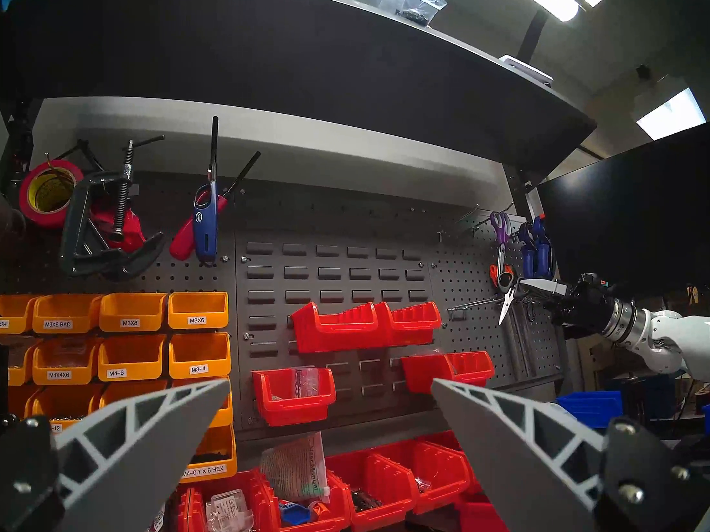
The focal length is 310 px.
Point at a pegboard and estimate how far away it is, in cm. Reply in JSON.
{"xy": [297, 244], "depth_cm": 65.8}
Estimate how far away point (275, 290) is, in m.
0.62
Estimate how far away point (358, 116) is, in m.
0.73
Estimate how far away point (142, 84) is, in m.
0.56
